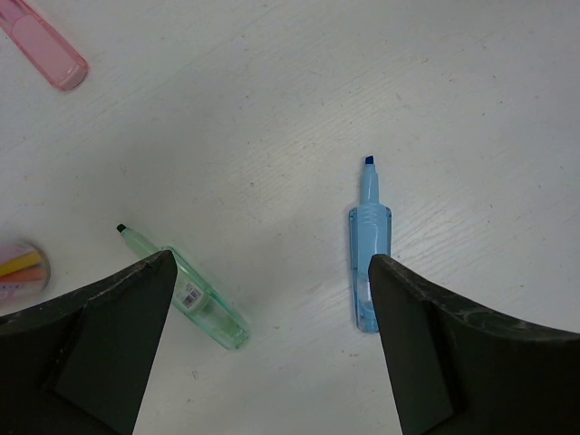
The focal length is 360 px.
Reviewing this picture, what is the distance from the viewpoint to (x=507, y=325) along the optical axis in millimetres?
73

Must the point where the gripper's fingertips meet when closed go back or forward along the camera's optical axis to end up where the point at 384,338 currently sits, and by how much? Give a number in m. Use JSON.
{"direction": "back", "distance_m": 0.023}

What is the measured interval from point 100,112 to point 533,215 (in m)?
0.303

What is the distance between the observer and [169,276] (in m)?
0.147

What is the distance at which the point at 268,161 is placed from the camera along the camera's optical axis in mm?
241

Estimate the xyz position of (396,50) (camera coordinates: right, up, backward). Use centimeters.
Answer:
(7.6, 11.4, -23.6)

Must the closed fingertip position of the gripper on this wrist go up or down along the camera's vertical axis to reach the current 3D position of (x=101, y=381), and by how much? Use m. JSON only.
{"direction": "down", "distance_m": 0.026}

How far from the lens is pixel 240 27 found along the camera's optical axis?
0.238 m

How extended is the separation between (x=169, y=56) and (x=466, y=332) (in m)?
0.243

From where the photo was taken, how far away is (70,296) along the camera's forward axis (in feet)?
0.314

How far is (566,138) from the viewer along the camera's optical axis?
235 millimetres

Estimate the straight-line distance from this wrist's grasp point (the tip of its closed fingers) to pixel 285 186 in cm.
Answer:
10.0

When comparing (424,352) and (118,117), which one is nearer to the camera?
(424,352)

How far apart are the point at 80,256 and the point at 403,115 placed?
243 mm

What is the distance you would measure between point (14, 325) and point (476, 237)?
250mm

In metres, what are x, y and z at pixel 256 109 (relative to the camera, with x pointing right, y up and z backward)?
(-0.018, 0.075, -0.240)

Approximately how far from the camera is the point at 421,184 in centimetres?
23.9

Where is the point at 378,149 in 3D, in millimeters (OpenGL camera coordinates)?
(64, 48, -239)

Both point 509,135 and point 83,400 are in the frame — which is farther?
point 509,135

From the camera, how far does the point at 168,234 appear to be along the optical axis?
0.245m

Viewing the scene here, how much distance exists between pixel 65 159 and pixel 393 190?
226 mm

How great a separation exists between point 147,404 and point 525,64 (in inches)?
13.72

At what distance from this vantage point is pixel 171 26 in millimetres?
239

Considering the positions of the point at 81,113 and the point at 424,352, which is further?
the point at 81,113

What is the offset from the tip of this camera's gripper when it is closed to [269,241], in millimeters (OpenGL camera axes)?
(-4, 3, -94)
